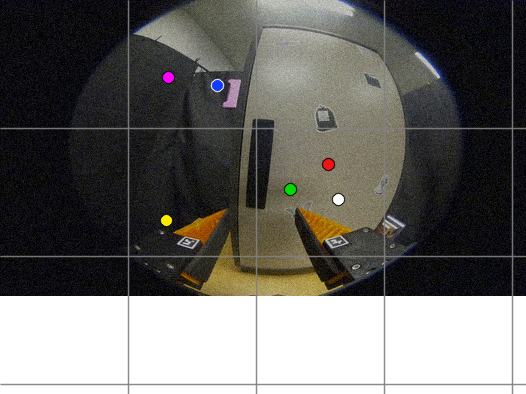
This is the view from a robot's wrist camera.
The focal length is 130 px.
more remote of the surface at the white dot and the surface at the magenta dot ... The surface at the magenta dot.
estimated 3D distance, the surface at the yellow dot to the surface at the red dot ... 111.6cm.
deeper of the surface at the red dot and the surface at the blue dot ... The surface at the blue dot.
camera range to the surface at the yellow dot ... 66.7cm.
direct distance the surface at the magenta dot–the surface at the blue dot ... 45.3cm.
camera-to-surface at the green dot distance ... 19.7cm.
